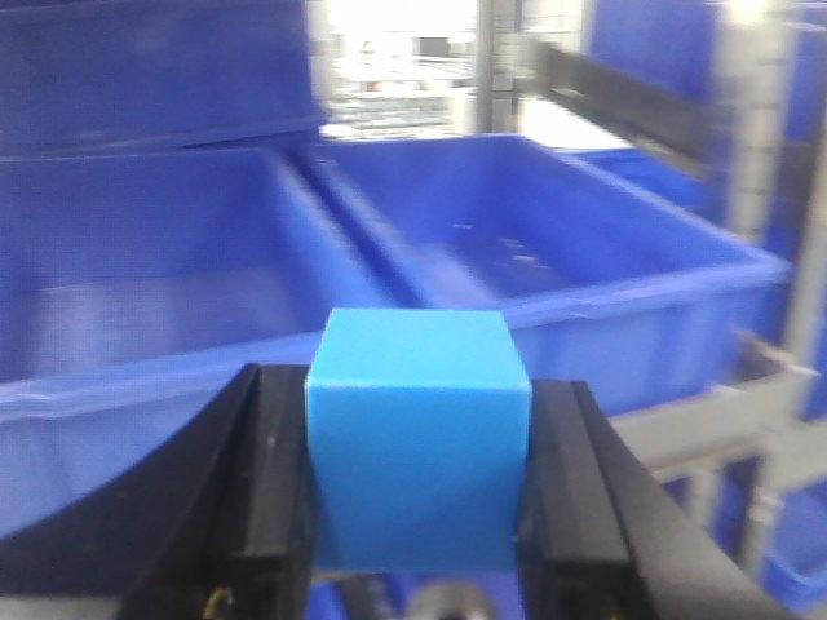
- How broad is the blue block at [420, 393]?
1. 3 cm 2. 2 cm 3. 1 cm 4. 7 cm
- 1
- For the log: distance between the blue block at [420, 393] and the big blue bin at [624, 296]?
1. 23 cm 2. 48 cm
- 2
